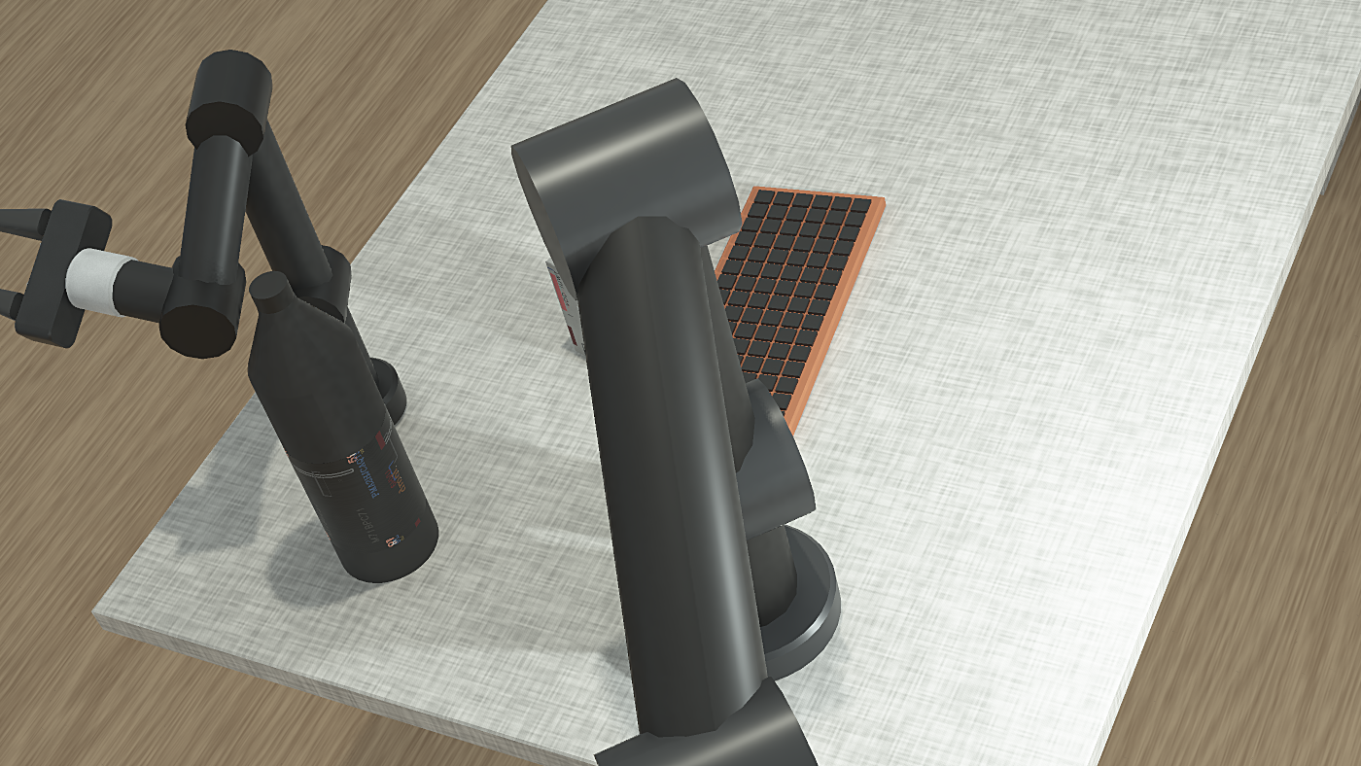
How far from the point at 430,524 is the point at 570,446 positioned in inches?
5.70

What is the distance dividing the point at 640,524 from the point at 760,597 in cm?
34.2

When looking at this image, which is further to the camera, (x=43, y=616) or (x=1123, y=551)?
(x=43, y=616)

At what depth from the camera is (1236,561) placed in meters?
2.685

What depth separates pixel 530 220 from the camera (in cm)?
210.7

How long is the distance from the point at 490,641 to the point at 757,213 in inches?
19.90

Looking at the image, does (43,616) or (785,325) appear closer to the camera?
(785,325)

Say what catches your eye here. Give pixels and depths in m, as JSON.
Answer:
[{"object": "keyboard", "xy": [792, 284], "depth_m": 1.947}]

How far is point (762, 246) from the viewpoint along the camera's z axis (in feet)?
6.532

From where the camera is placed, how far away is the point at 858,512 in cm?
177.3

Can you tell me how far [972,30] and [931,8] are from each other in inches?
2.36

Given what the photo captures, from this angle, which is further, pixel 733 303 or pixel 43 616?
pixel 43 616

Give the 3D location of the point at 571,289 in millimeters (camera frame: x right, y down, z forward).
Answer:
(-71, -61, 1409)

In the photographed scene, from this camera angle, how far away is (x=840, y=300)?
1.926 meters

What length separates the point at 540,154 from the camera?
1.371m

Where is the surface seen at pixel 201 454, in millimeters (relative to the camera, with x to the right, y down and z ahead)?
(-704, 105, 3185)

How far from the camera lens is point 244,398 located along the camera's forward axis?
325.0cm

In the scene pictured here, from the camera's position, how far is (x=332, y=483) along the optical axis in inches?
68.20
